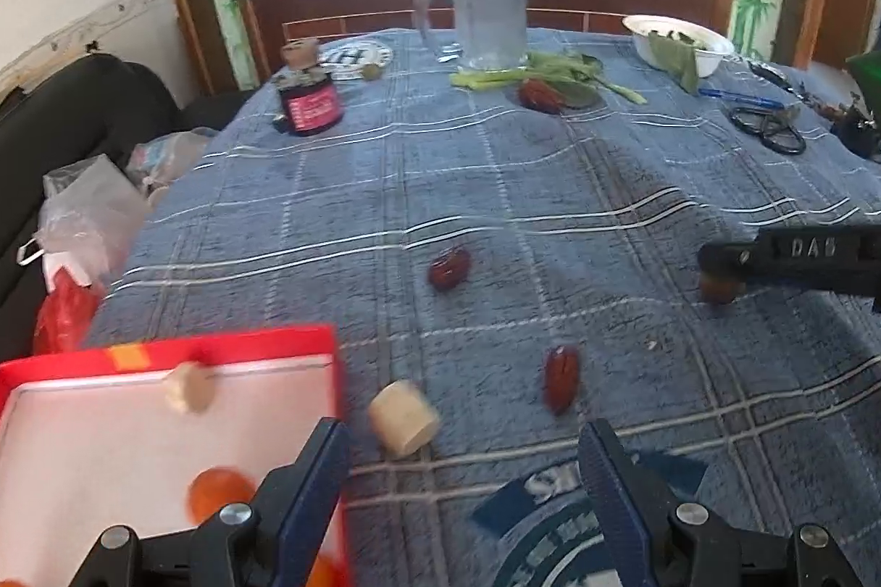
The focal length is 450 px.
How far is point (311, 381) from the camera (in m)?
0.210
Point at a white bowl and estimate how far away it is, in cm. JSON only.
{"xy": [708, 43], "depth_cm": 46.7}
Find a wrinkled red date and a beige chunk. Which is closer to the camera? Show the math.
Wrinkled red date: pixel (563, 367), depth ~ 20.0 cm
Beige chunk: pixel (402, 419), depth ~ 17.8 cm
Comparison: 17.8 < 20.0
Closer to the camera: beige chunk
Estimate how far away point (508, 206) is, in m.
0.297
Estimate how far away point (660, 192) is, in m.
0.275
